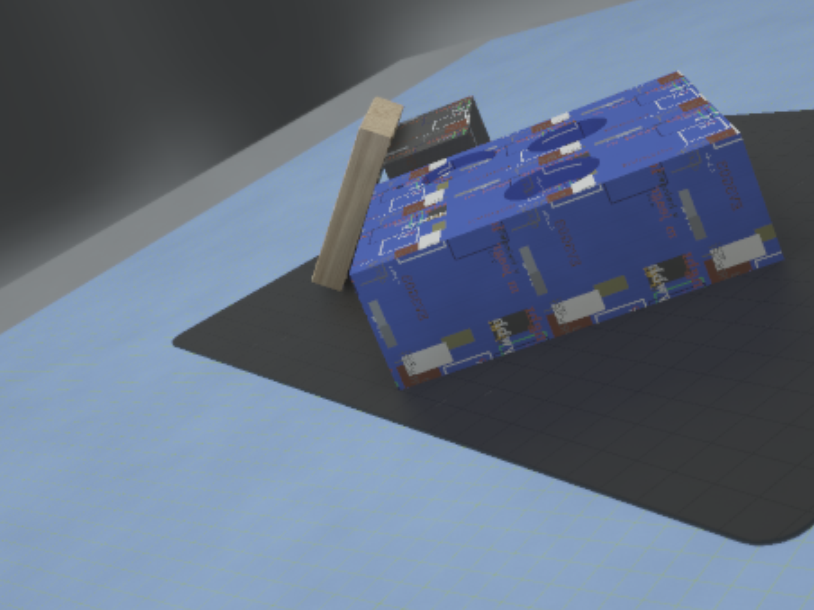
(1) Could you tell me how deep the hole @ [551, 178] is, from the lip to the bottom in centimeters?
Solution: about 0.8 cm
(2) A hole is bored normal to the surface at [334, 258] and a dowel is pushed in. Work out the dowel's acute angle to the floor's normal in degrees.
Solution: about 90°
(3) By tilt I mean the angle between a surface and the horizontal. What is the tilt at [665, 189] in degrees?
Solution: about 90°
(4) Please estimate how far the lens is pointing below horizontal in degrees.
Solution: about 18°
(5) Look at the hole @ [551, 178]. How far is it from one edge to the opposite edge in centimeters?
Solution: about 3.8 cm
